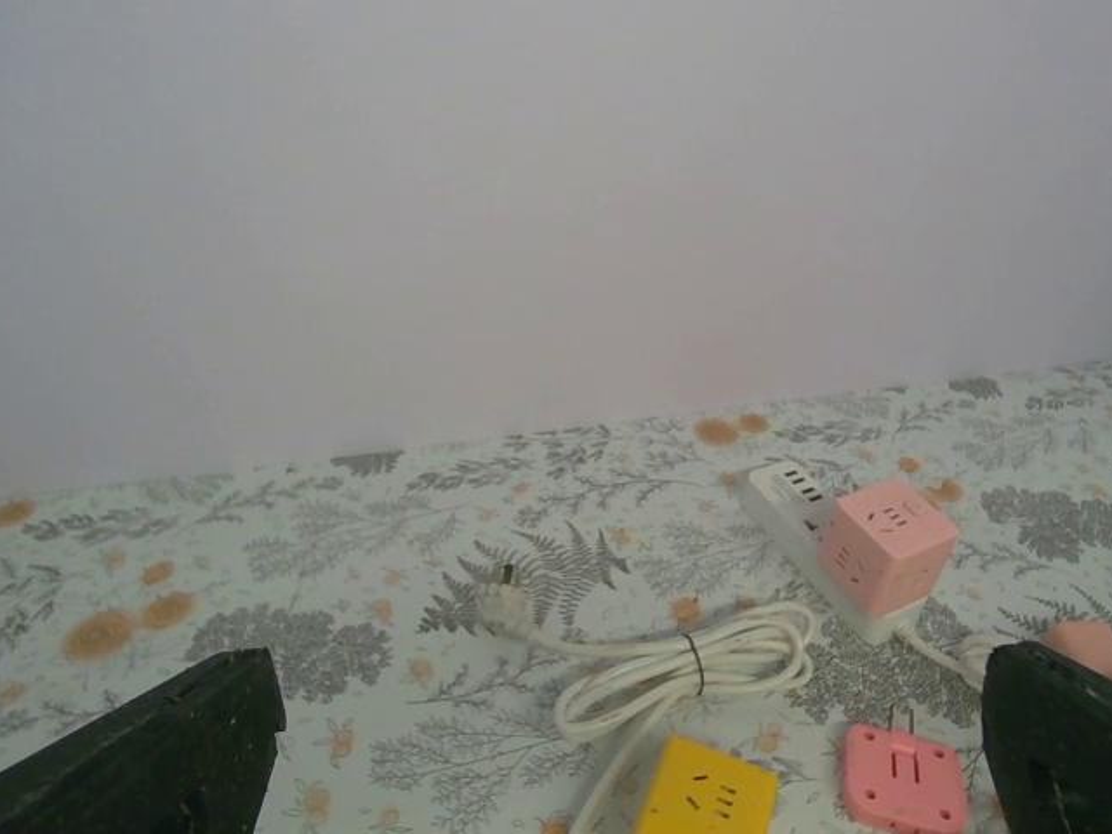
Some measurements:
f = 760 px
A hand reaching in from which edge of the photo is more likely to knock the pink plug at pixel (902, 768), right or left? right
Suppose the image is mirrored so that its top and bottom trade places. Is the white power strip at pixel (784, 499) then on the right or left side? right
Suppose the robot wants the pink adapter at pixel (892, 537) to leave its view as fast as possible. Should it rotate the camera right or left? left
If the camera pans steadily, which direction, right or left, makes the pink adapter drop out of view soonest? left
